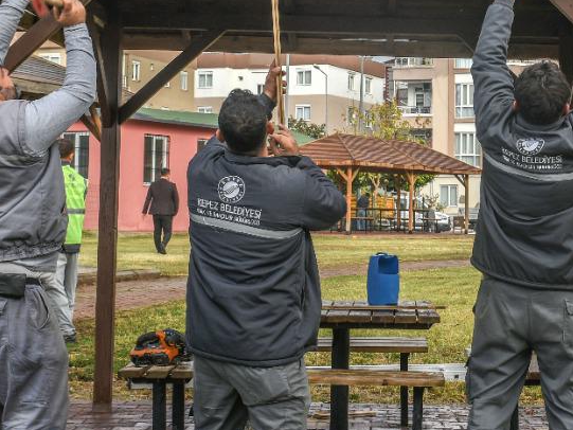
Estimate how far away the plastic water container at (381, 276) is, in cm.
671.1
